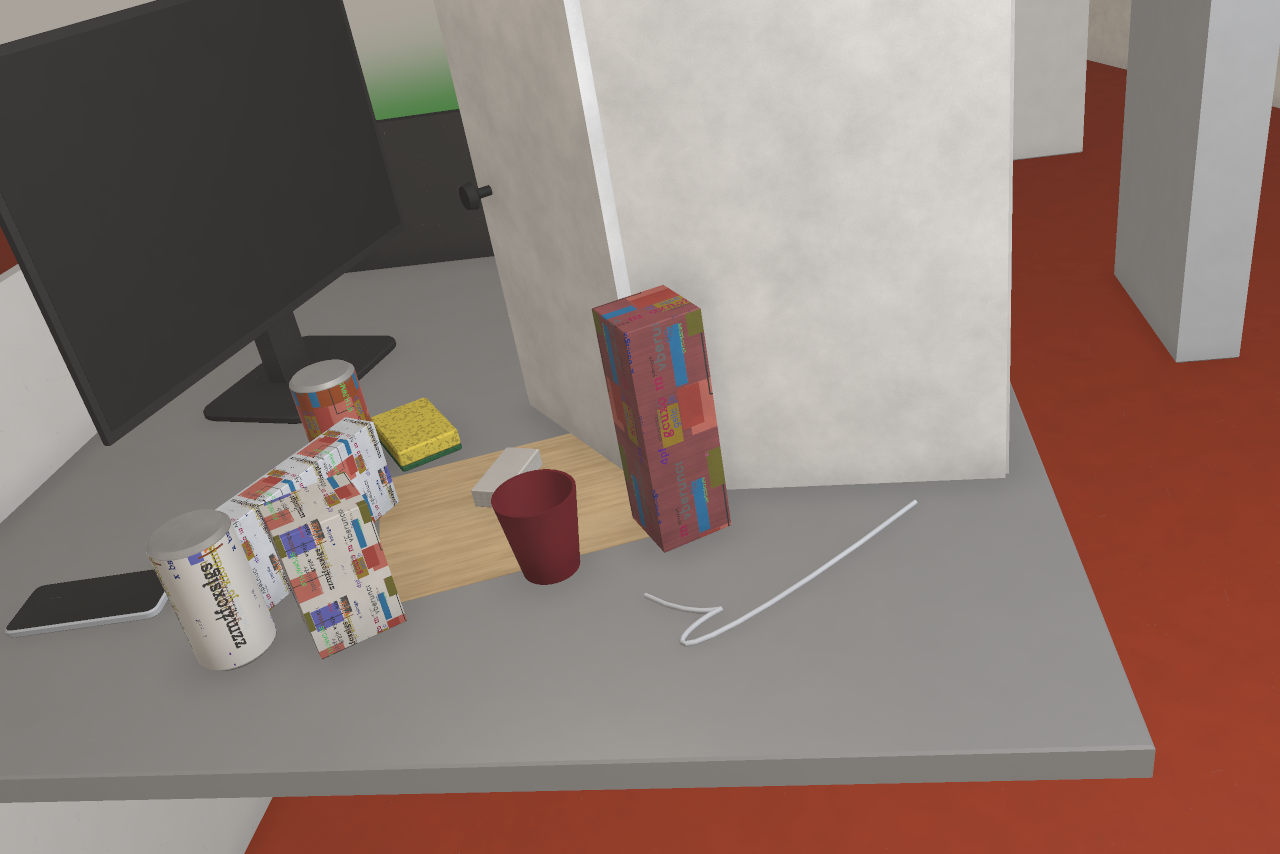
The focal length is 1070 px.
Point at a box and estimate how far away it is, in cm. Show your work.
Location: (333, 563)
Endpoints: (305, 487), (366, 638)
Size in the image = sqrt((366 - 305)^2 + (638 - 487)^2) = 163 px
True size ≈ 13.4 cm
Depth = focal length * true size / size in the image = 1070 * 13.4 / 163 = 88.0 cm
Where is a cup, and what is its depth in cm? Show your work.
Location: (542, 533)
Endpoints: (532, 471), (538, 584)
Size in the image = sqrt((538 - 532)^2 + (584 - 471)^2) = 113 px
True size ≈ 9.7 cm
Depth = focal length * true size / size in the image = 1070 * 9.7 / 113 = 91.8 cm
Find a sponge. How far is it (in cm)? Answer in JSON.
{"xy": [416, 434], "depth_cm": 113.8}
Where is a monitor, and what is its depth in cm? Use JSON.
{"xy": [192, 197], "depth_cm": 117.7}
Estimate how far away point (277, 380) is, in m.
1.349
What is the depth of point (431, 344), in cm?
140.5
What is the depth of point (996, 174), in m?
0.809
